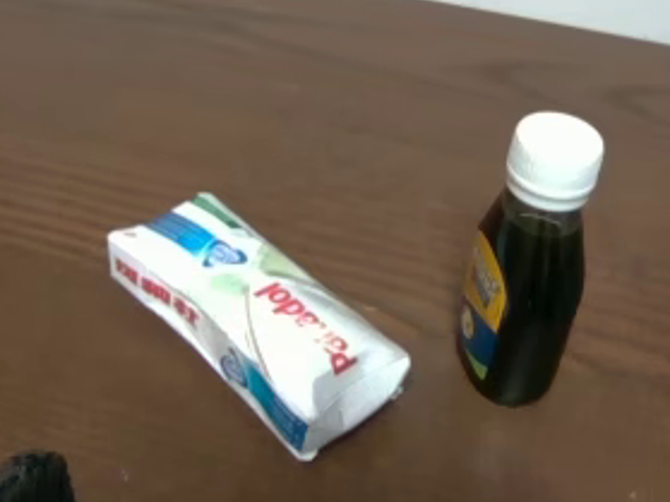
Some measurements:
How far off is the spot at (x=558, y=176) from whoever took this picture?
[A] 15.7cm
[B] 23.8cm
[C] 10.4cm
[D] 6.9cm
B
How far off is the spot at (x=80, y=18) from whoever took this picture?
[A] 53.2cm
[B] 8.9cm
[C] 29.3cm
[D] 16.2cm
A
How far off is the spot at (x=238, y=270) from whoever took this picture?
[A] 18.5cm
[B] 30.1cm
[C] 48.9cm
B
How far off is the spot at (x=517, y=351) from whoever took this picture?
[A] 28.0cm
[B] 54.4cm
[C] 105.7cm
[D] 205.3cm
A
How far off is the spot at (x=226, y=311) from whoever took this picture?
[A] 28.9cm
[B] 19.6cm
A
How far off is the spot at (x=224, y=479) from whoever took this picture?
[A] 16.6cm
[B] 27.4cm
B
